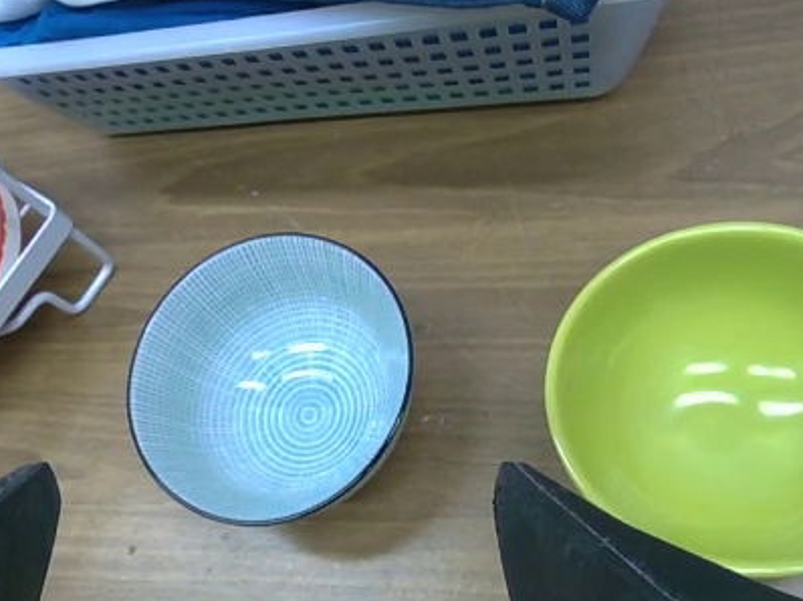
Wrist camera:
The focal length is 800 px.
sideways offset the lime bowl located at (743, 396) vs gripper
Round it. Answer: 6 inches right
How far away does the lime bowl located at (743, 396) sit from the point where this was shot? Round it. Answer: about 11 inches
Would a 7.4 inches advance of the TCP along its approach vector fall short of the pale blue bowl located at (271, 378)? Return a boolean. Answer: false
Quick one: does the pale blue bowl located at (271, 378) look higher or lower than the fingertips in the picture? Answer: higher
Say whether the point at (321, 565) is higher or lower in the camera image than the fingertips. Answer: lower
